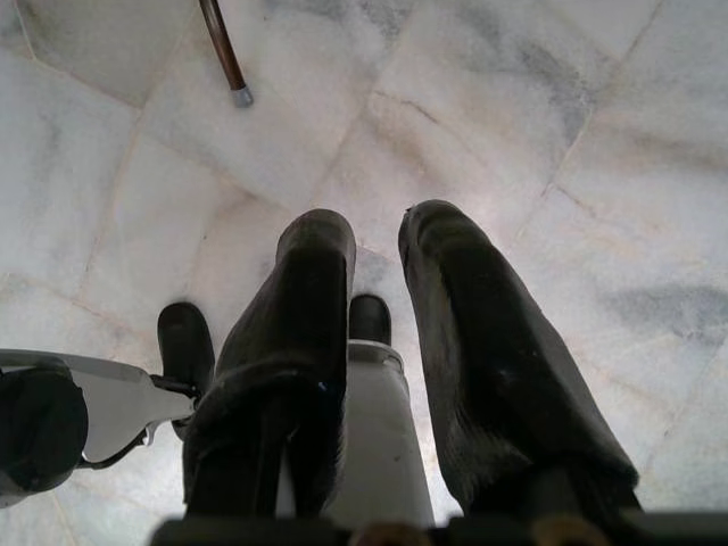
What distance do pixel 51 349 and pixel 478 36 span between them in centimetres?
76.8

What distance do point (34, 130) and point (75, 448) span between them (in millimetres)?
525

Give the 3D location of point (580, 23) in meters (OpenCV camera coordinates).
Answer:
(0.307, -0.346, 0.636)

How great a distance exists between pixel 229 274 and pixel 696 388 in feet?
2.294

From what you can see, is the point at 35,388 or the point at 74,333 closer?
the point at 35,388

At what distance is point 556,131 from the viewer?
643mm

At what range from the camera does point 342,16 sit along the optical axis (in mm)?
639

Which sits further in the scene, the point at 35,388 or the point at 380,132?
the point at 380,132

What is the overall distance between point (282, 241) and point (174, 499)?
732 millimetres

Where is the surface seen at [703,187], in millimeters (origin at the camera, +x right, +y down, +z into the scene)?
(485, -117, 643)

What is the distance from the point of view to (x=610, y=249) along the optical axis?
0.651 m

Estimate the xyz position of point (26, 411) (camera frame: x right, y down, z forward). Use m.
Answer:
(-0.226, 0.095, 0.307)

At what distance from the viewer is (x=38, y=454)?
1.020 ft

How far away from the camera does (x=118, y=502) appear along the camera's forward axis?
27.17 inches

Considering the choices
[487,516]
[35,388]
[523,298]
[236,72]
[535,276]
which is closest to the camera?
[487,516]

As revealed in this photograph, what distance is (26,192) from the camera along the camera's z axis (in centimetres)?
66.2

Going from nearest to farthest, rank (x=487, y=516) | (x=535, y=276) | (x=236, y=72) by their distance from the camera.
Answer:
(x=487, y=516)
(x=236, y=72)
(x=535, y=276)

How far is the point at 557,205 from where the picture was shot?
0.648 m

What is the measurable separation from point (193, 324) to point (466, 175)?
1.441 ft

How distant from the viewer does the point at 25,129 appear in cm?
65.7

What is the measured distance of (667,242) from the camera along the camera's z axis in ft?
2.130

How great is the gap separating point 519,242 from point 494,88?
0.726ft
